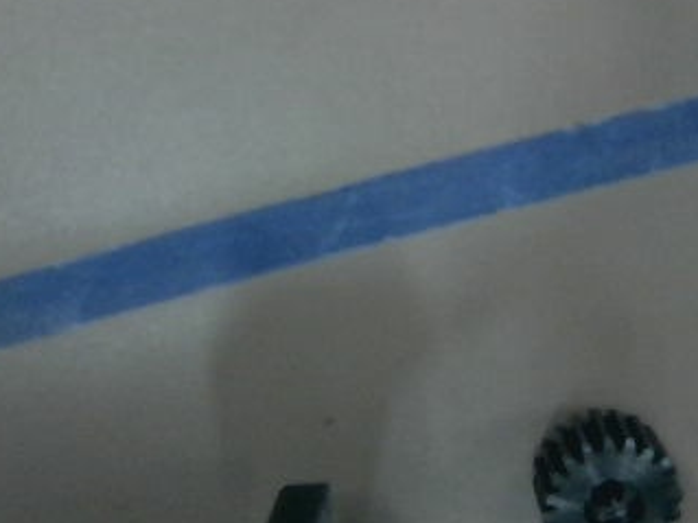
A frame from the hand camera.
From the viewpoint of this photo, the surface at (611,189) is 15.0 cm away.
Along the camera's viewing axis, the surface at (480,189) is 15.1 cm out.
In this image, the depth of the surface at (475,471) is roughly 16.3 cm.
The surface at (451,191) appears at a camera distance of 15.1 cm.
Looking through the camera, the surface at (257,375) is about 16.0 cm away.
